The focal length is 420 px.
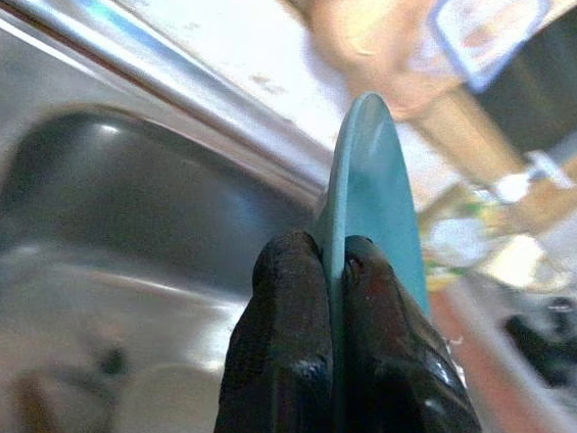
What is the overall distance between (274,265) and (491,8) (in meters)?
0.381

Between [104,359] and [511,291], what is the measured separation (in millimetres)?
506

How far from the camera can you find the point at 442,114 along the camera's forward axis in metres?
0.492

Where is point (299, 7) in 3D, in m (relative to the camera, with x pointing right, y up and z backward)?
(0.010, 0.180, -0.355)

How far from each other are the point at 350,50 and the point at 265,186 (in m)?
0.145

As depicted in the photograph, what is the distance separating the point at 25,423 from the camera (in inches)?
9.29

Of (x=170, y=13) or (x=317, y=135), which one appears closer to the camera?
(x=170, y=13)

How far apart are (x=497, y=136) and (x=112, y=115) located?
0.547 m

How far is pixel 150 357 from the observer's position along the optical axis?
1.076 feet

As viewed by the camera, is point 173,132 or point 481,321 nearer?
point 173,132

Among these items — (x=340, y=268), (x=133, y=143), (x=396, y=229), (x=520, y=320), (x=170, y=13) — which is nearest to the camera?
(x=340, y=268)

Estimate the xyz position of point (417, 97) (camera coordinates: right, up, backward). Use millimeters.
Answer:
(134, 123, -429)

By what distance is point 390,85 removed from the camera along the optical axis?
40.6 centimetres

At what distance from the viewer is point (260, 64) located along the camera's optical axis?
14.68 inches

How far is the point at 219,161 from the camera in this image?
1.052ft

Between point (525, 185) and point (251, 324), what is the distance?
1.454ft

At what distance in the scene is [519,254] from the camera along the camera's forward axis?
0.544 m

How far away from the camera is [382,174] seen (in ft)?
0.660

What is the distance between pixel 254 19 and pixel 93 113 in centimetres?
16.9

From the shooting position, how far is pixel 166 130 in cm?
28.6

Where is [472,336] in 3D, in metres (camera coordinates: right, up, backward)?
(0.211, -0.138, -0.471)

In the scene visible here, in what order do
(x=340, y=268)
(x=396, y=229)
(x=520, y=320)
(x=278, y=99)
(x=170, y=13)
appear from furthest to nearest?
(x=520, y=320)
(x=278, y=99)
(x=170, y=13)
(x=396, y=229)
(x=340, y=268)

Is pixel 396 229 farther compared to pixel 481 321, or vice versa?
pixel 481 321
